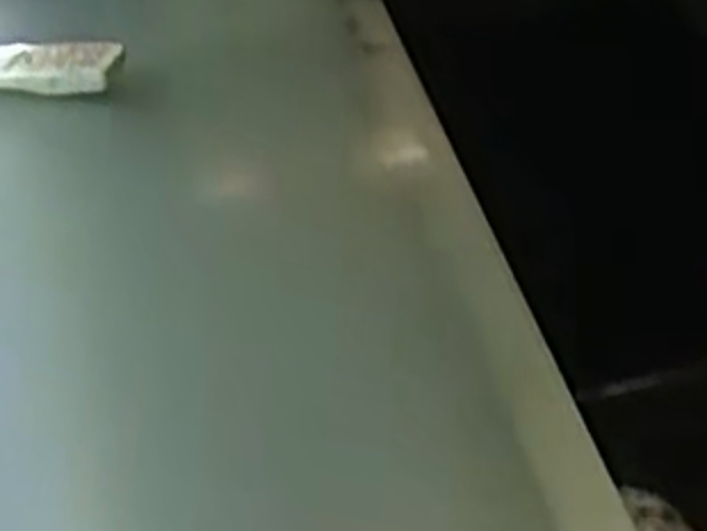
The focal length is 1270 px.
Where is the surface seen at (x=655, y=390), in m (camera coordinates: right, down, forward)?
(0.336, 0.139, 1.425)

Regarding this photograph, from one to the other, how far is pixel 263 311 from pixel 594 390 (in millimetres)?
600

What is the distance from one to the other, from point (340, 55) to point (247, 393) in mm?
317

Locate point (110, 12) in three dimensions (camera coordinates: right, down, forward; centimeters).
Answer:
(-21.7, -22.6, 112.6)

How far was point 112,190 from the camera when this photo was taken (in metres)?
0.911

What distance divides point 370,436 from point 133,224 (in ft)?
0.751

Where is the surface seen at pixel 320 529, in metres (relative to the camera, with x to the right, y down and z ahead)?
(-0.023, 0.184, 0.890)

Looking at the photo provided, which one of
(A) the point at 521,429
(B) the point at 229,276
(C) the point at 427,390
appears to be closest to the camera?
(A) the point at 521,429

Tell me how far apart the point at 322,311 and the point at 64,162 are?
8.51 inches

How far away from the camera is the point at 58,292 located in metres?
0.919

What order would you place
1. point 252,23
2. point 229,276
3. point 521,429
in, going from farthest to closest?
point 252,23 → point 229,276 → point 521,429

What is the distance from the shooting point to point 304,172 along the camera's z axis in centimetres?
113.1

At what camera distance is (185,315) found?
35.93 inches

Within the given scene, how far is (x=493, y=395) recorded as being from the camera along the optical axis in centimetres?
70.1

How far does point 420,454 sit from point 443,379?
60 millimetres

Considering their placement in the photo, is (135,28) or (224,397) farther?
(135,28)

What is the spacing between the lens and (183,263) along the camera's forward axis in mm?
904

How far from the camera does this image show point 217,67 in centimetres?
113.7

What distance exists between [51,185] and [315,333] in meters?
0.222

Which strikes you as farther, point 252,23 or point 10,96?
point 252,23

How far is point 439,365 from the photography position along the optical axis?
2.579ft

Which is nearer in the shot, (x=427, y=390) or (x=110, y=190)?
(x=427, y=390)

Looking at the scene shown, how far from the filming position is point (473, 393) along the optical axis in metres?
0.726
